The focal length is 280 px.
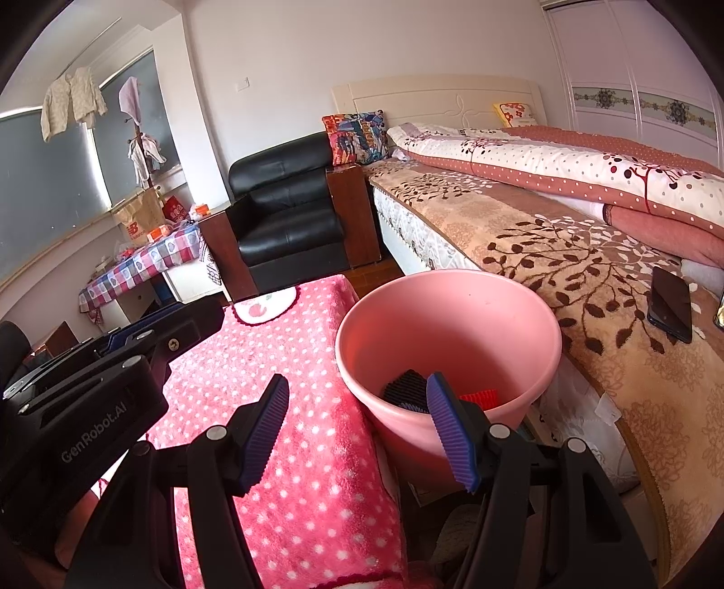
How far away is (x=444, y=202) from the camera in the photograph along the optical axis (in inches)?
25.96

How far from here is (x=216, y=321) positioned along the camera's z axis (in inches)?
4.91

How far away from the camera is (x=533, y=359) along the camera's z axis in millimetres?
263

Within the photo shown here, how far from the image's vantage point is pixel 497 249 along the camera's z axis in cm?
42.2

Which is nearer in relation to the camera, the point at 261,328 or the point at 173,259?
the point at 261,328

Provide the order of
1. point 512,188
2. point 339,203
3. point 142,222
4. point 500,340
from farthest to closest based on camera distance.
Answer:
point 142,222 → point 339,203 → point 512,188 → point 500,340

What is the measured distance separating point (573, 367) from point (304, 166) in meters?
1.811

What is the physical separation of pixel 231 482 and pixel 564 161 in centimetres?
67.3

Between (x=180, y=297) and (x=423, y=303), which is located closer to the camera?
(x=423, y=303)

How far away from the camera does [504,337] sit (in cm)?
32.9

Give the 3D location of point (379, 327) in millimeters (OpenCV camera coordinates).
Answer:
(24, 24, 339)

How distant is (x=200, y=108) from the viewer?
54.01 inches

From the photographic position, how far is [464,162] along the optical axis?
31.91 inches

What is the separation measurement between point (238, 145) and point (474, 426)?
2.200 metres

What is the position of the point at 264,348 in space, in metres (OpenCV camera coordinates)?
(-0.128, 0.054, 0.356)

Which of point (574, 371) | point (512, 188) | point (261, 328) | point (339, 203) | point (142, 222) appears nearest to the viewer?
point (574, 371)

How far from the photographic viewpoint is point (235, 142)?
164.0 centimetres

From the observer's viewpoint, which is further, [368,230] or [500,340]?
[368,230]

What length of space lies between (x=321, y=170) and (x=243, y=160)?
598mm

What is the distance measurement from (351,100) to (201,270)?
58.40 inches

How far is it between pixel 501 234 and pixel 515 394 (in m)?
0.280

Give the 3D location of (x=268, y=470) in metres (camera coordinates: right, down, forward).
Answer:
(-0.081, 0.144, 0.207)

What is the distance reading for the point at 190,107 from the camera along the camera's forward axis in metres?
1.343
